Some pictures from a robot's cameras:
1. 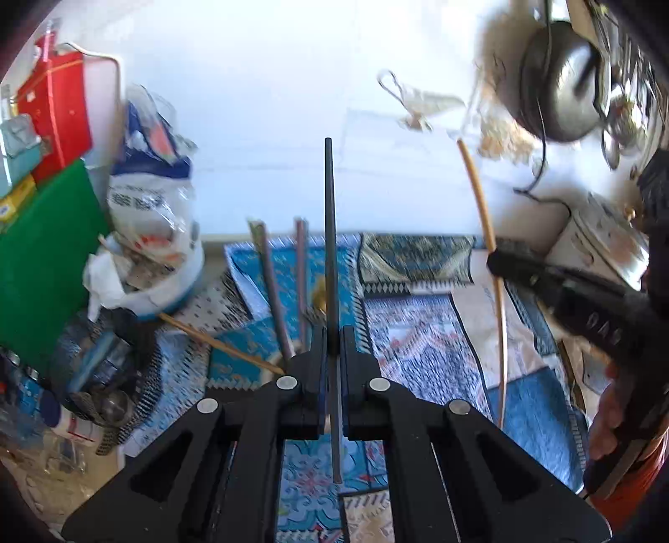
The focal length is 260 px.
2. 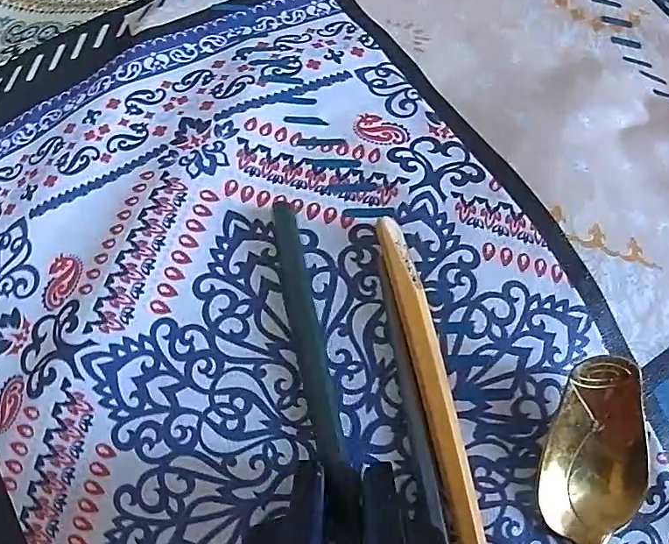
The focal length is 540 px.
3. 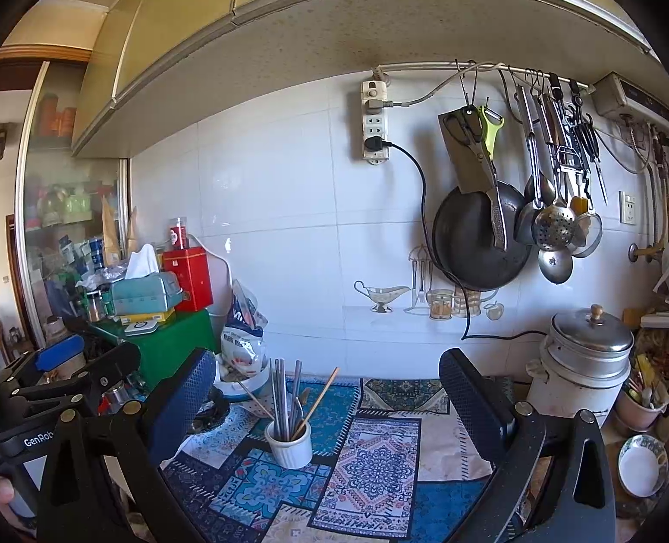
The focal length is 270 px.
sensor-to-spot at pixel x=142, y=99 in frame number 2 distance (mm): 177
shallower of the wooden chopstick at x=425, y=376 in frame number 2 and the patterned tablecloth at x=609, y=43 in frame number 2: wooden chopstick
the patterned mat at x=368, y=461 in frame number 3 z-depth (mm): 455
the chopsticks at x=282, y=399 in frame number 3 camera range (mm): 505
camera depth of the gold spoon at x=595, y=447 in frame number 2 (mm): 118
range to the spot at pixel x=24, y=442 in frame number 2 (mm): 124
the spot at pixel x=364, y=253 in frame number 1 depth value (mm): 466
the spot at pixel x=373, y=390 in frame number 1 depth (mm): 76
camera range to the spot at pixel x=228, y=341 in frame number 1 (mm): 338
